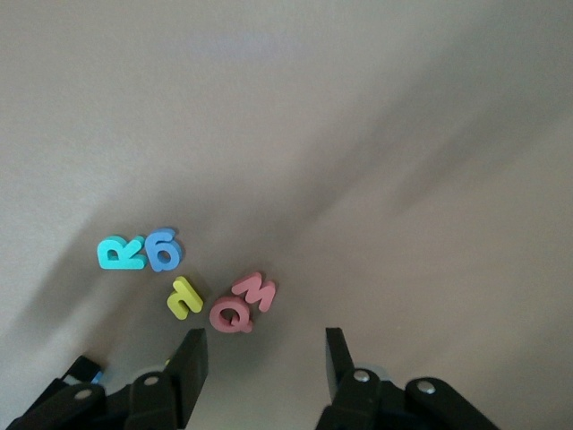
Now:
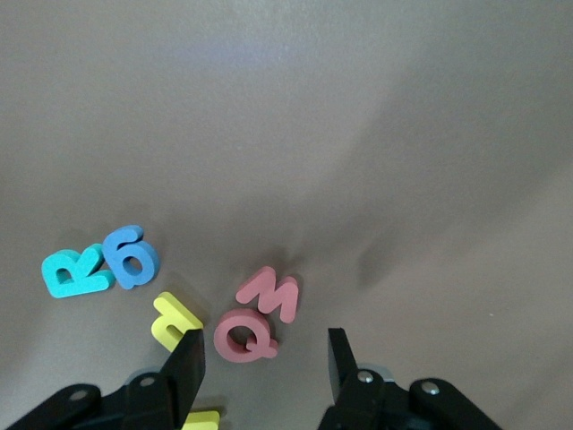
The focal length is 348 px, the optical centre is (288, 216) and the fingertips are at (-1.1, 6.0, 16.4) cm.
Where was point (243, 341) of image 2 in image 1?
[229, 318]
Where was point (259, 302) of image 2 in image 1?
[246, 295]
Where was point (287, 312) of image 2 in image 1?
[264, 304]
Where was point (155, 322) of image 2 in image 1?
[171, 296]
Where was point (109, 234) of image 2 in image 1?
[152, 233]
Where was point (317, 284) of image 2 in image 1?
[288, 287]
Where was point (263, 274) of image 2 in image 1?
[253, 277]
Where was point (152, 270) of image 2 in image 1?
[177, 262]
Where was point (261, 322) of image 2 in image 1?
[245, 307]
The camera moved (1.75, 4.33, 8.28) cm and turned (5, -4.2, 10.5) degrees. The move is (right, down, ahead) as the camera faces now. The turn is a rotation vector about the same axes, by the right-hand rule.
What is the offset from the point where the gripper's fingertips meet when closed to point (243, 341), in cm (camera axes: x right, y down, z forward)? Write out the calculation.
In image 1: (229, 318)
Lens distortion: small
Without the rotation = (229, 318) rotated by (-5, 4.2, -10.5) degrees = (276, 358)
Shift in x = 276 − 243 = 33 px
Pixels from centre = 276 − 288 = -12 px
Depth = (focal length × move right − pixels from centre × move ahead) ÷ shift = (348 × 1.75 − (-12) × 8.28) ÷ 33 = (609 − (-99.36)) ÷ 33 = 708.36 ÷ 33 = 21.5 cm
Right of the camera = (x − centre x) × depth ÷ focal length = (243 − 288) × 21.5 ÷ 348 = -2.8 cm
Down from the camera = (y − centre y) × depth ÷ focal length = (341 − 216) × 21.5 ÷ 348 = 7.7 cm
From the fingertips = (right, down, depth) − fingertips = (-2.8, 7.7, 21.5) − (-1.1, 6.0, 16.4) = (-1.7, 1.7, 5.1) cm
If I closed now, would that point be between the fingertips? no
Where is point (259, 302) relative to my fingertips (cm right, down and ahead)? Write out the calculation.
In image 1: (246, 295)
Lens distortion: small
Without the rotation = (246, 295) rotated by (-5, 4.2, -10.5) degrees = (289, 331)
Shift in x = 289 − 259 = 30 px
Pixels from centre = 289 − 288 = 1 px
Depth = (focal length × move right − pixels from centre × move ahead) ÷ shift = (348 × 1.75 − 1 × 8.28) ÷ 30 = (609 − 8.28) ÷ 30 = 600.72 ÷ 30 = 20.0 cm
Right of the camera = (x − centre x) × depth ÷ focal length = (259 − 288) × 20.0 ÷ 348 = -1.7 cm
Down from the camera = (y − centre y) × depth ÷ focal length = (302 − 216) × 20.0 ÷ 348 = 4.9 cm
From the fingertips = (right, down, depth) − fingertips = (-1.7, 4.9, 20.0) − (-1.1, 6.0, 16.4) = (-0.6, -1.1, 3.6) cm
If I closed now, would that point be between the fingertips? no
